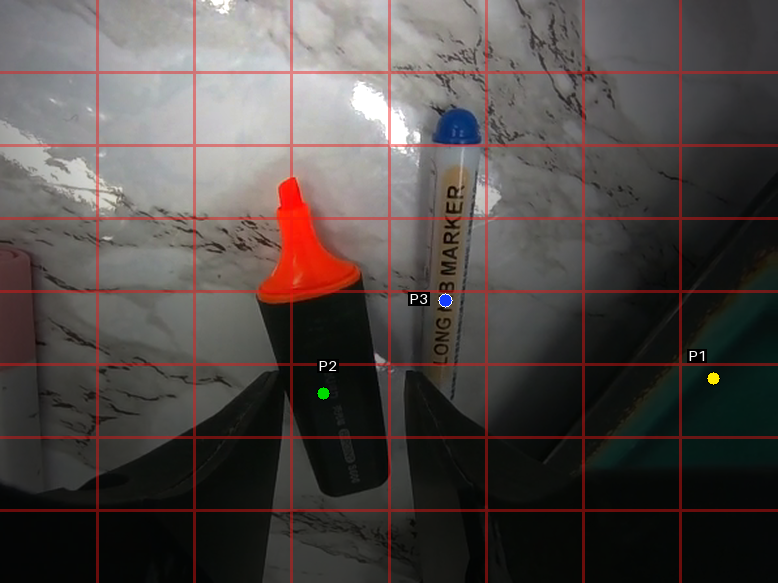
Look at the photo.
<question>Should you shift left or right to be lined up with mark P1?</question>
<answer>right</answer>
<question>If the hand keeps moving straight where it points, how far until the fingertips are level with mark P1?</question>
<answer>0.2 in</answer>
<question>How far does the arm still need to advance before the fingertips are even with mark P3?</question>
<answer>0.5 in</answer>
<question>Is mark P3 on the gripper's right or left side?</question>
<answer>right</answer>
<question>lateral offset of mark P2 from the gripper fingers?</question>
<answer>left by 0.2 in</answer>
